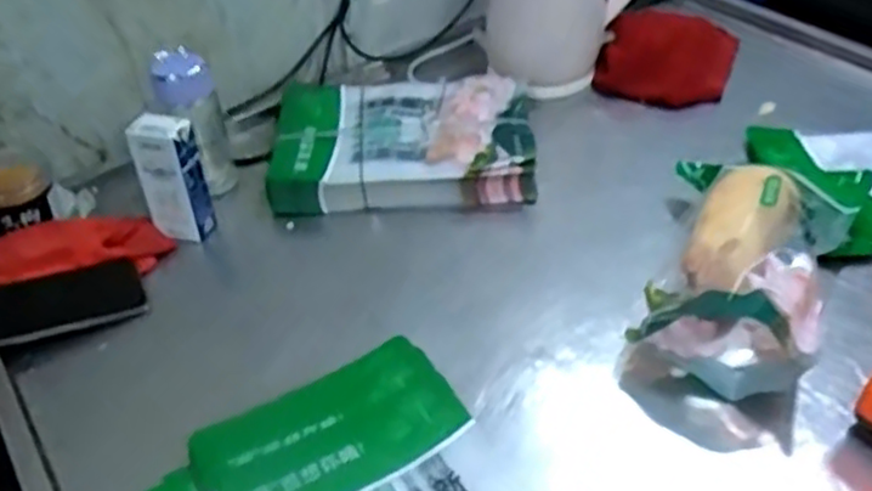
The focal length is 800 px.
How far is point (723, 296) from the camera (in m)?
0.685
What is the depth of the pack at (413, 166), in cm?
96.7
